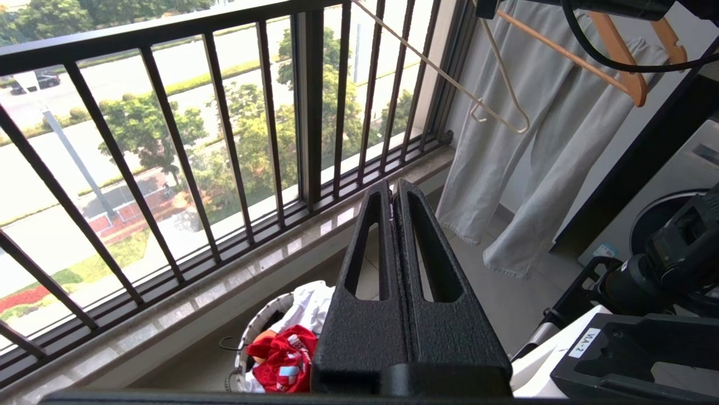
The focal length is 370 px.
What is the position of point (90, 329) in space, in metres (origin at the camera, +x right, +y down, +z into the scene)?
(-0.805, 0.367, 1.077)

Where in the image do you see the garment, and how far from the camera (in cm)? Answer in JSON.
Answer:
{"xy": [283, 360], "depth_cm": 97.9}

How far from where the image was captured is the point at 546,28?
795mm

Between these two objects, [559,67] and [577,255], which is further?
[577,255]

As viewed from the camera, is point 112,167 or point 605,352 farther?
point 112,167

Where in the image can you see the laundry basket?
(253,331)

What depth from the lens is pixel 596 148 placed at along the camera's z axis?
0.793 m

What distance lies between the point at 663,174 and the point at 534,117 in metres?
0.825

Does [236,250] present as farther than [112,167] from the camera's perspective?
Yes

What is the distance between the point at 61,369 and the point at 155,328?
253 millimetres

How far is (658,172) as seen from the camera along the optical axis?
1.348 meters

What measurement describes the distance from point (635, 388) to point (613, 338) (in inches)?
2.81

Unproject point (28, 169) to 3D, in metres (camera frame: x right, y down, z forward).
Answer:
(-0.687, -0.078, 0.749)

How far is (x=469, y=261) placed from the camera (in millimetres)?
1778

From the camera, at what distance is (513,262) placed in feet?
3.825

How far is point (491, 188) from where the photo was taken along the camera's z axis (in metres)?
1.111

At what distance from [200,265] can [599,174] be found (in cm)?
158.4

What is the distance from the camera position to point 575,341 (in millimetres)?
326

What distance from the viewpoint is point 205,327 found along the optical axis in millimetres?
1321
